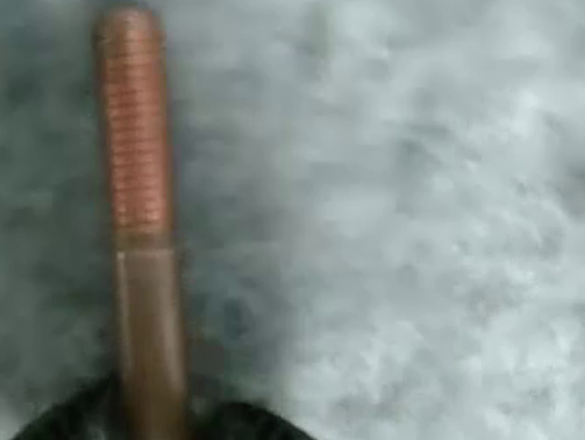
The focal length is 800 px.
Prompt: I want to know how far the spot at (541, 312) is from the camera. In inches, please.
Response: 4.6 in

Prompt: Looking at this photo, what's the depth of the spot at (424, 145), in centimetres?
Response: 11.4 cm

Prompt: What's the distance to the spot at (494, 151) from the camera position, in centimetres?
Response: 11.4 cm

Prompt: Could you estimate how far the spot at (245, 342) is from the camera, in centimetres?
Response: 11.8 cm

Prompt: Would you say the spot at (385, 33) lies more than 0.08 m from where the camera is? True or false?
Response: True

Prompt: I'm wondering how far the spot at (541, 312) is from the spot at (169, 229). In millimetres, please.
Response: 54 mm

